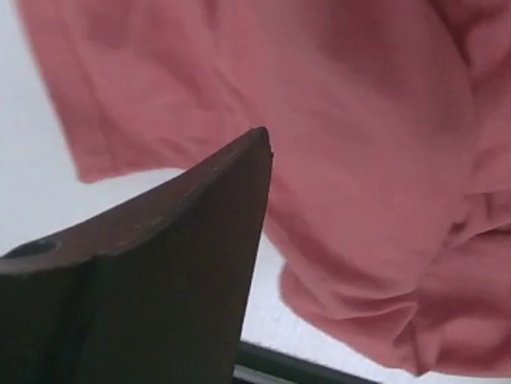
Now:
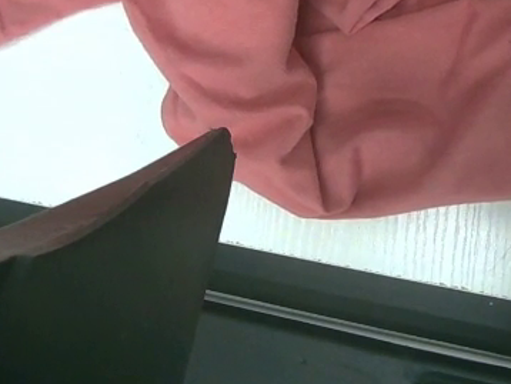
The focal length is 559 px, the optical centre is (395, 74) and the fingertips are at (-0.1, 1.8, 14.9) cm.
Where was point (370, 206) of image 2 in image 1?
[447, 368]
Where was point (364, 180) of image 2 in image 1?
[445, 348]
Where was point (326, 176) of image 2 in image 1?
[419, 345]
